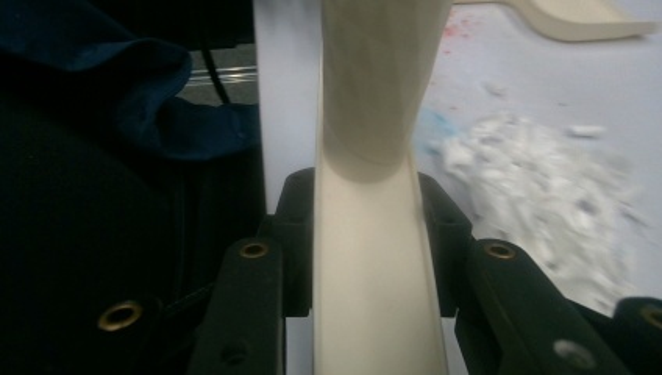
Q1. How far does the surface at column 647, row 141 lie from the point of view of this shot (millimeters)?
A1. About 232 millimeters

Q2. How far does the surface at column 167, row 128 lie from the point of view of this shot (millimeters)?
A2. About 261 millimeters

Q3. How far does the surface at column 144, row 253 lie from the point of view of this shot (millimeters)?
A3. About 200 millimeters

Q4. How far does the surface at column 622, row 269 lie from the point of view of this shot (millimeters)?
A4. About 178 millimeters

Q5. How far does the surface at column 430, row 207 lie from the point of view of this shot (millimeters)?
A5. About 86 millimeters

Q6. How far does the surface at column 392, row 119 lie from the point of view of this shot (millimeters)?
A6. About 83 millimeters

